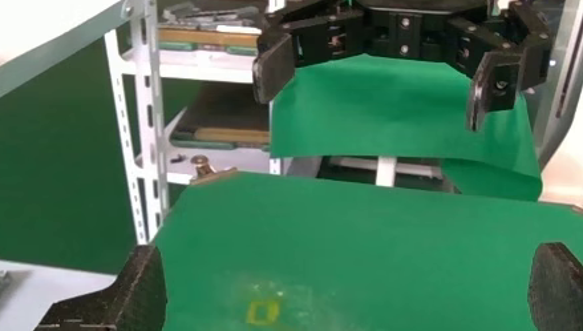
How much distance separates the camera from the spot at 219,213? Measured from the camera, the spot at 219,213 is 0.738 m away.
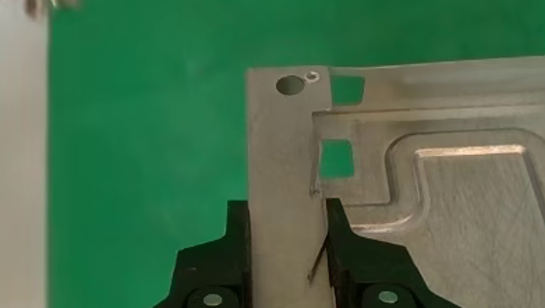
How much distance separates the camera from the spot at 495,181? Measured from the camera, the spot at 495,181 is 0.190 m away.
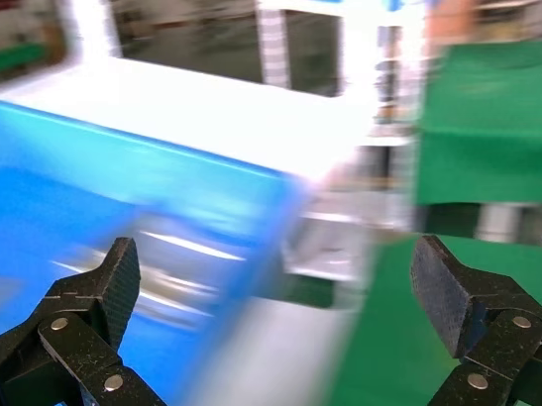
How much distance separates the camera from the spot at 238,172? Measured from the camera, the spot at 238,172 is 0.364 m away.
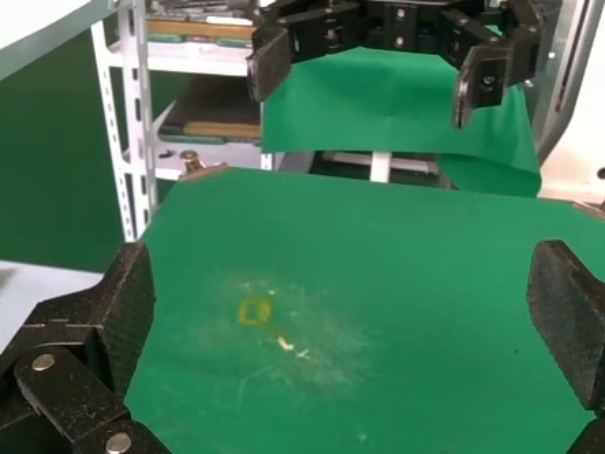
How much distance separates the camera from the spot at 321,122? Measured from the camera, the spot at 321,122 is 1.357 m away.
